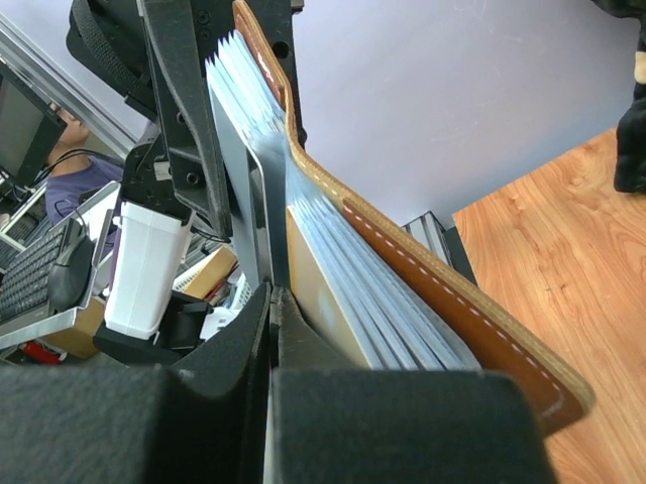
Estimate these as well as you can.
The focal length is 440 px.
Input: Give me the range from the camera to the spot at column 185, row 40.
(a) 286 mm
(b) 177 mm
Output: (b) 177 mm
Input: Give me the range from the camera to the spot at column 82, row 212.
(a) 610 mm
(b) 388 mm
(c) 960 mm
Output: (a) 610 mm
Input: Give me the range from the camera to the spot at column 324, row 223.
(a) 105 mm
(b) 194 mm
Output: (a) 105 mm
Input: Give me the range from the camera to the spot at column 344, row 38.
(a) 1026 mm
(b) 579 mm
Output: (b) 579 mm
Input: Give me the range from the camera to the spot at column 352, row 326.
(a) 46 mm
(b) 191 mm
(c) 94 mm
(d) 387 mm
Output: (c) 94 mm
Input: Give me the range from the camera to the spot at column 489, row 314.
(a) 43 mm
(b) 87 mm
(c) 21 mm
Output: (b) 87 mm
